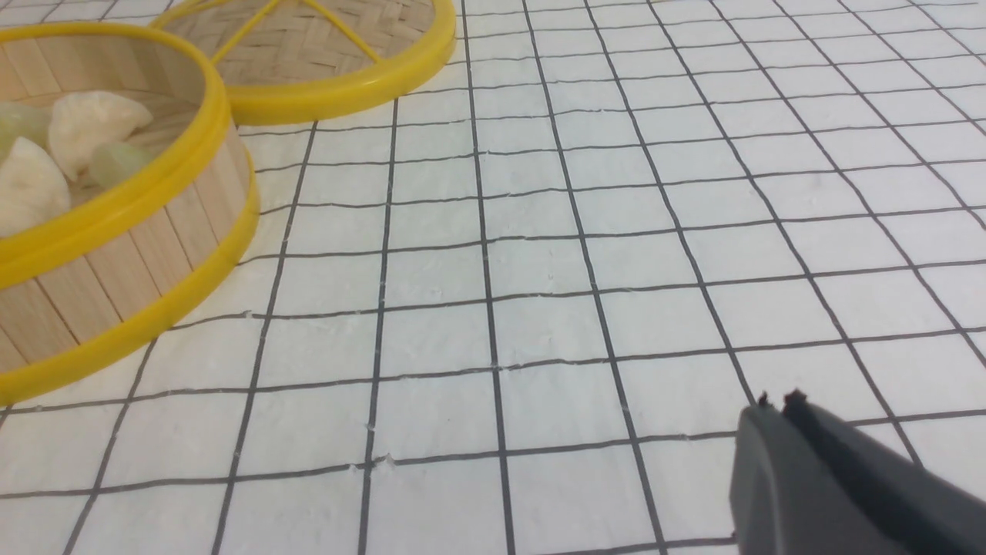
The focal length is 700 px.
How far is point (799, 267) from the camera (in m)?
0.318
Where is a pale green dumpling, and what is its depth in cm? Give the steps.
Pixel: (121, 159)
Edge pixels: (91, 177), (136, 146)
Size in pixels = √((136 - 91)² + (177 - 146)²) = 55 px
Actual size ≈ 2.6 cm
Depth = focal length · actual size / size in pixels = 700 · 2.6 / 55 = 33.1 cm
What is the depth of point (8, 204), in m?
0.297
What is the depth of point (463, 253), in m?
0.335
